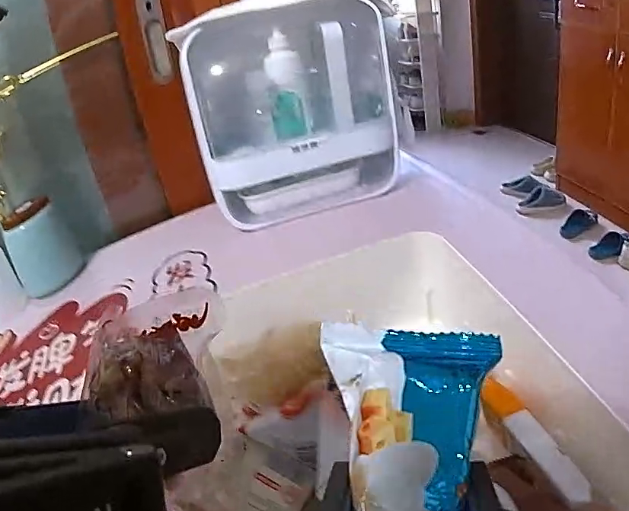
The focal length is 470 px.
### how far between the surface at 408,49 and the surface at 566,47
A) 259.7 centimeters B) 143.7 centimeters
B

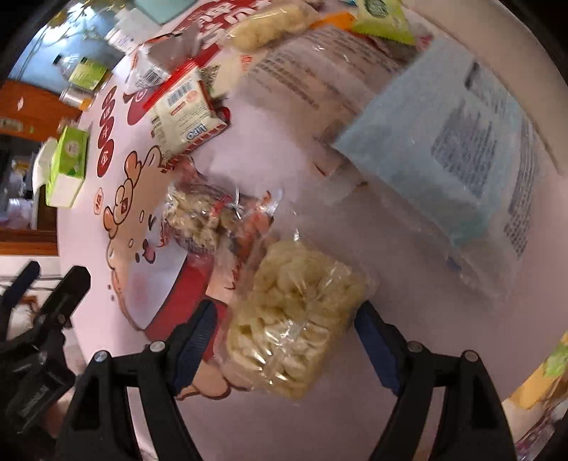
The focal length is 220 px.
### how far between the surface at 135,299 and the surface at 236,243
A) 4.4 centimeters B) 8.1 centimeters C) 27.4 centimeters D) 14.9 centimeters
D

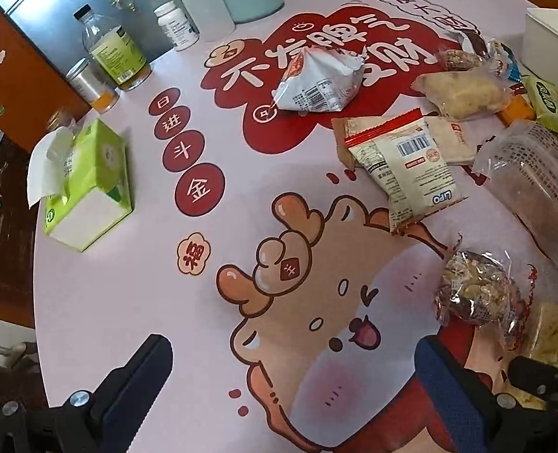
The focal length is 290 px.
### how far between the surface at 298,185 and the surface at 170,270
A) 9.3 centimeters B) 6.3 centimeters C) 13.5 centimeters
C

